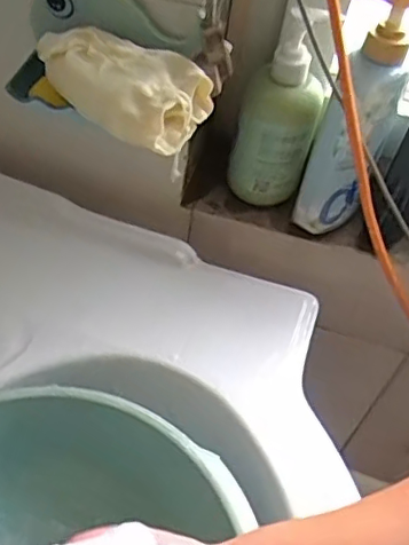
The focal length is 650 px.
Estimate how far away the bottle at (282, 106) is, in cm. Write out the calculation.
Opposite edges: (297, 7), (236, 197)
Real size ≈ 17.6 cm
Size in the image = √((297 − 236)² + (197 − 7)²) = 200 px
Depth = focal length × real size ÷ size in the image = 650 × 17.6 ÷ 200 = 57.2 cm
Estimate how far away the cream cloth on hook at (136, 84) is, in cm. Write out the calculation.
Opposite edges: (36, 48), (212, 110)
Real size ≈ 13.5 cm
Size in the image = √((212 − 36)² + (110 − 48)²) = 187 px
Depth = focal length × real size ÷ size in the image = 650 × 13.5 ÷ 187 = 46.9 cm
